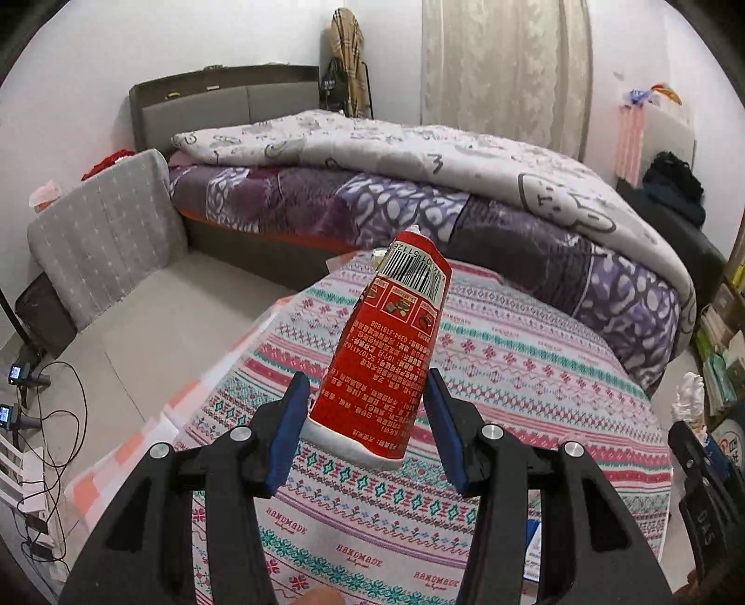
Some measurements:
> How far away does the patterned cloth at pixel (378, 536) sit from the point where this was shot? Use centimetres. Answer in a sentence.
The patterned cloth at pixel (378, 536) sits 18.8 cm from the camera.
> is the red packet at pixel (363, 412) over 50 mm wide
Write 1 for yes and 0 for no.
0
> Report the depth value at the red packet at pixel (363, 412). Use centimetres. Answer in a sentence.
The red packet at pixel (363, 412) appears at a camera distance of 9.4 cm.
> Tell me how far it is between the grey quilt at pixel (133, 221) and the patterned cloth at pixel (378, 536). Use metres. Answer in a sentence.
From the grey quilt at pixel (133, 221) to the patterned cloth at pixel (378, 536) it is 1.261 m.
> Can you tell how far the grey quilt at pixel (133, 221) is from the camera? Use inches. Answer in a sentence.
Along the camera's viewing axis, the grey quilt at pixel (133, 221) is 32.5 in out.
